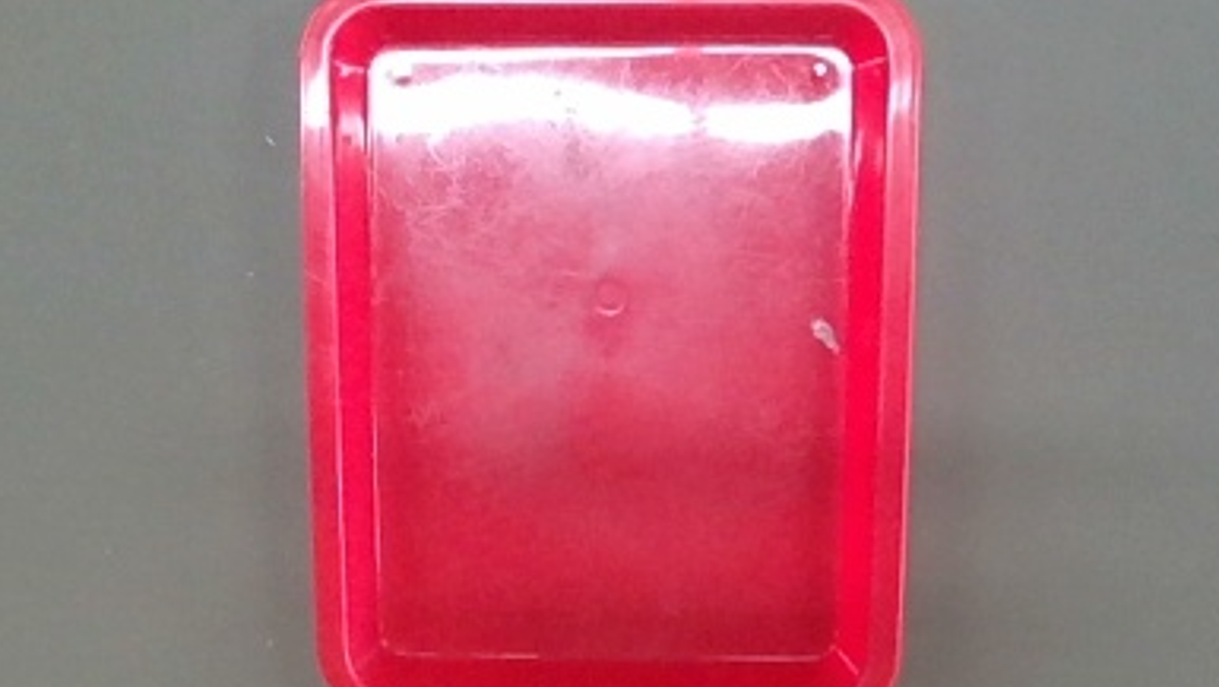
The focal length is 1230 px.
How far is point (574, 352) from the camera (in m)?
0.57
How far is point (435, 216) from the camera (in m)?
0.56
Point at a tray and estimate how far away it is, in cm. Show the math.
Position in the image: (612, 207)
Endpoints: (308, 352), (910, 352)
Size in the image = 910 - 308 = 602 px
Actual size ~ 26.4 cm
Depth = focal length * actual size / size in the image = 1230 * 26.4 / 602 = 53.9 cm
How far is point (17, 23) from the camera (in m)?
0.55
